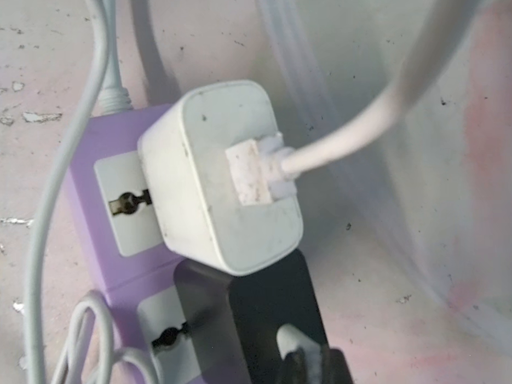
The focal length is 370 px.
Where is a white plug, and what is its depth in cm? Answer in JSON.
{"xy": [229, 235], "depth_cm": 9.6}
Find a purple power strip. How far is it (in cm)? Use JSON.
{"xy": [130, 278], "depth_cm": 12.9}
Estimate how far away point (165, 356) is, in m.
0.132
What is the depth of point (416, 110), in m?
0.197
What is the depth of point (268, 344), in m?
0.104
